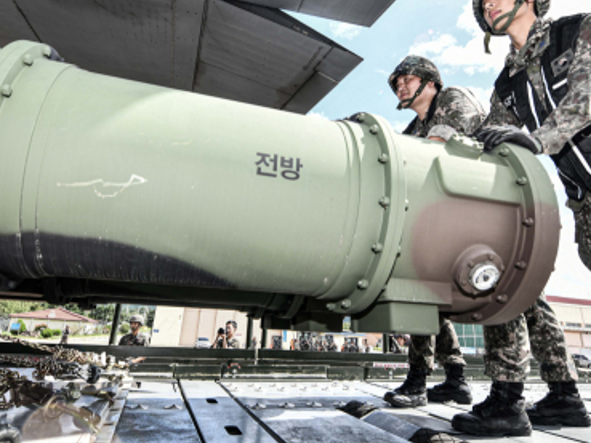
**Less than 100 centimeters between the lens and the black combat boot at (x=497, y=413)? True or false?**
False

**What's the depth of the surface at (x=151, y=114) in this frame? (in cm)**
132.4 centimeters

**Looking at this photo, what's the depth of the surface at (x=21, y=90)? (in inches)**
50.6 inches

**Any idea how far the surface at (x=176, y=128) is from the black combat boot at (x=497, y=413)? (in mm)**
1473 millimeters

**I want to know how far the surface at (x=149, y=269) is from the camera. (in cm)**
131.3 centimeters

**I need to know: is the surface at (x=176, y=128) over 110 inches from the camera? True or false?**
False

